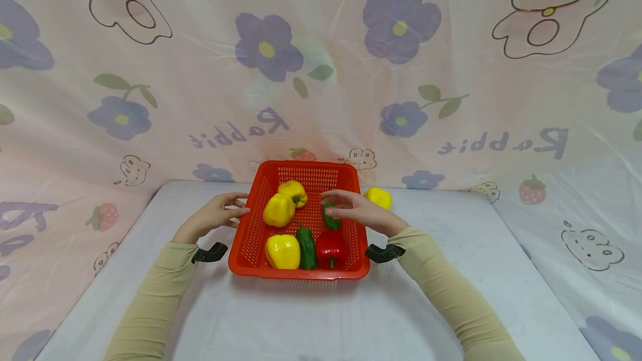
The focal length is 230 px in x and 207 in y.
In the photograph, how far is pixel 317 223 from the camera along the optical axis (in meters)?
0.624

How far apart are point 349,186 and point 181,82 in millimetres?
444

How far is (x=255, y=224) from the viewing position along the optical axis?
546 mm

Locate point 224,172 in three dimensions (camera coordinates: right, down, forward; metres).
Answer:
(-0.278, -0.024, 0.685)

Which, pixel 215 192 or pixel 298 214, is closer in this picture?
pixel 298 214

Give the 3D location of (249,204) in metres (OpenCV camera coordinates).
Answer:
(-0.160, 0.063, 0.539)

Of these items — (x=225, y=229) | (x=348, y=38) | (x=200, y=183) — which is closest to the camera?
(x=348, y=38)

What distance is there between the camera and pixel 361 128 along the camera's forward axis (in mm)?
550

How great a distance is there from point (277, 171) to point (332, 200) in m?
0.221

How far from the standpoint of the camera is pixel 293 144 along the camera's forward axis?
60.8 cm

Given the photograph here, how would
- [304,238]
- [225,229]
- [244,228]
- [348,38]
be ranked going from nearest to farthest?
[348,38], [244,228], [304,238], [225,229]

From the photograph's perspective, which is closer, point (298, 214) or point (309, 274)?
point (309, 274)

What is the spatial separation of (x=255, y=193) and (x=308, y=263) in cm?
22.0

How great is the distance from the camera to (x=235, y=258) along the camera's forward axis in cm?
43.8

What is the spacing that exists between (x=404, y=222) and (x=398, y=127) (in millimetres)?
247

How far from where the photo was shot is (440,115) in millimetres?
496

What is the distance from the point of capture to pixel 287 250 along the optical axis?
496 mm

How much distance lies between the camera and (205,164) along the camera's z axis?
0.656 meters

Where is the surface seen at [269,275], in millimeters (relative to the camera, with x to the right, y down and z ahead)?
(-89, 189, 417)

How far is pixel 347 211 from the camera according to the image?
1.433ft

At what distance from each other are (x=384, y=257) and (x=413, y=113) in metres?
0.329

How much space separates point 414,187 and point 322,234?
1.212ft

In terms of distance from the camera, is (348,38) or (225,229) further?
(225,229)
